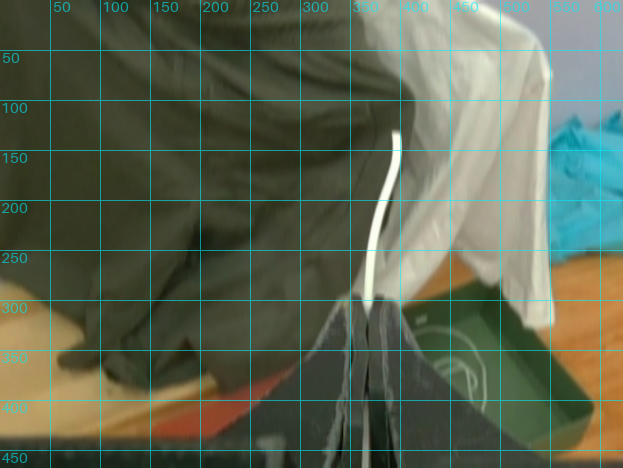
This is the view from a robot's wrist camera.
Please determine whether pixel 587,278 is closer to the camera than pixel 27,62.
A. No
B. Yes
A
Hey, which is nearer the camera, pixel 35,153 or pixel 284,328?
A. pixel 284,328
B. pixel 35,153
A
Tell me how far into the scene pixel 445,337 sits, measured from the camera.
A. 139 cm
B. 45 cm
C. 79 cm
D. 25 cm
C
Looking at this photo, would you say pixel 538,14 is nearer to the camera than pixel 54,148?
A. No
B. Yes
A
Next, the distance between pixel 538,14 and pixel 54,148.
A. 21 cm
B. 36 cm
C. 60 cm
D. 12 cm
C
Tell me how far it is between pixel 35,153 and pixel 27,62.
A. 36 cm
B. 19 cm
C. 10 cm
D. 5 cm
C
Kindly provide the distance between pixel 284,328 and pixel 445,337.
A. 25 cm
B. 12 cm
A
